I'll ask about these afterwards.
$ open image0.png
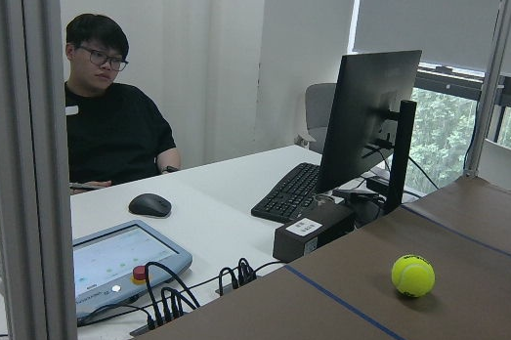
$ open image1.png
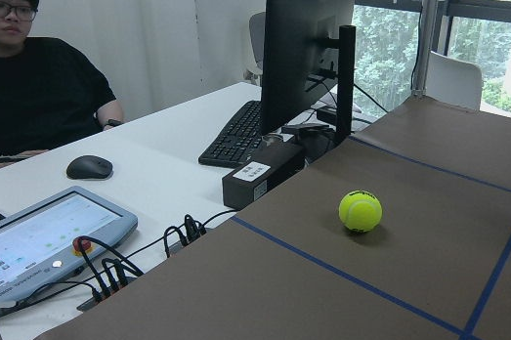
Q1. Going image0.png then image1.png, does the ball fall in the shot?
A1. No.

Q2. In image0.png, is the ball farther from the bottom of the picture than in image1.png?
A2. No.

